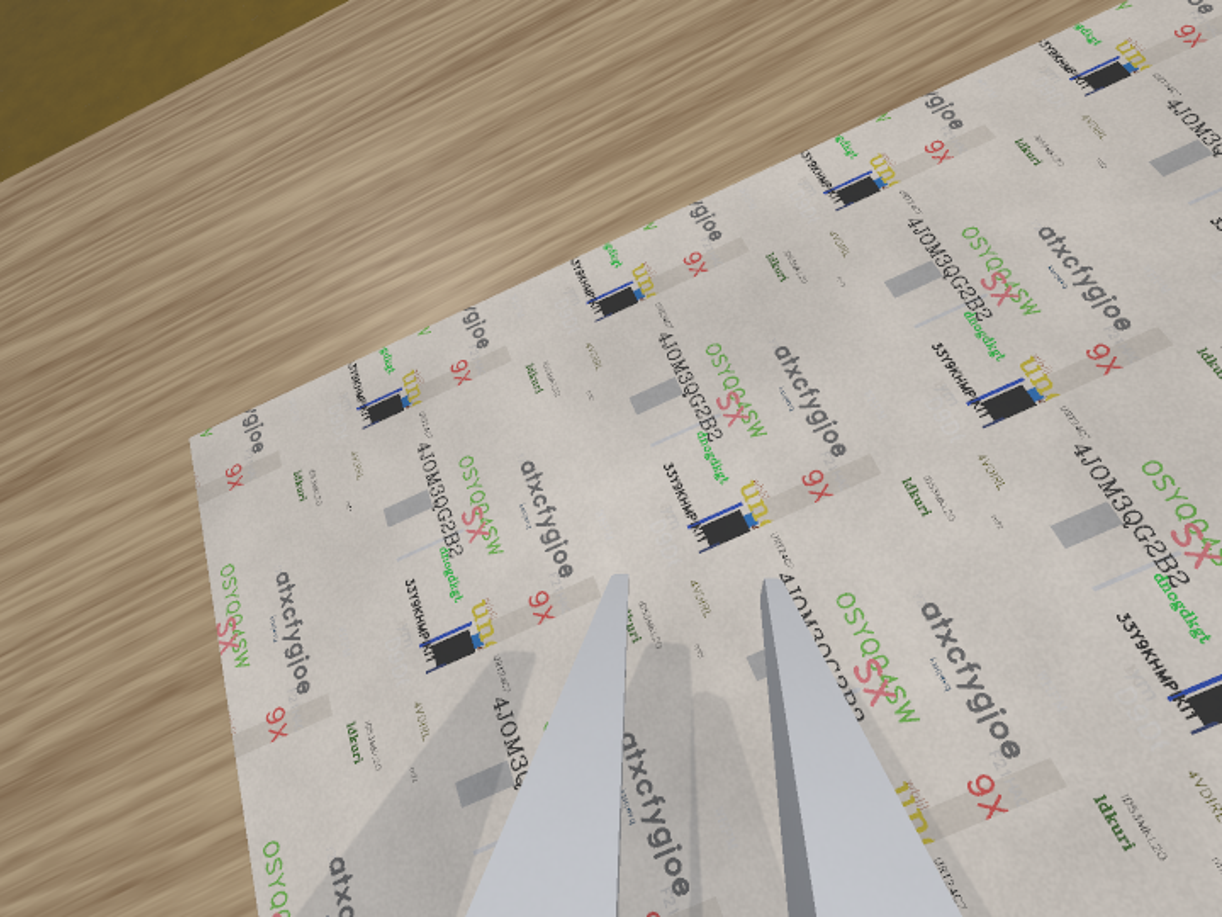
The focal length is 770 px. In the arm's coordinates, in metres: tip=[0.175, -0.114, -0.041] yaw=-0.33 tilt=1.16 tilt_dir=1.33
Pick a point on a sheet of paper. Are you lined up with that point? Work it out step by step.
Sheet of paper: pixel (813, 425)
Spot straight below the gripper: (707, 608)
Error right in the picture ~ 0.022 m
Error up in the picture ~ 0.037 m
Picture right, in the arm's axes = (cos(yaw), sin(yaw)) = (cos(-0.33), sin(-0.33)) = (0.946, -0.324)
Picture up, in the arm's axes = (-sin(yaw), cos(yaw)) = (0.324, 0.946)
Move = error right * picture right + error up * picture up = 0.022 * (0.946, -0.324) + 0.037 * (0.324, 0.946) = (0.033, 0.028) m
Goal = tip + move = (0.175, -0.114) + (0.033, 0.028) = (0.208, -0.086) m
Distance to move = sqrt(0.033**2 + 0.028**2) = 0.043 m
Lined up (within 0.02 m)? 0.043 >= 0.02, so no
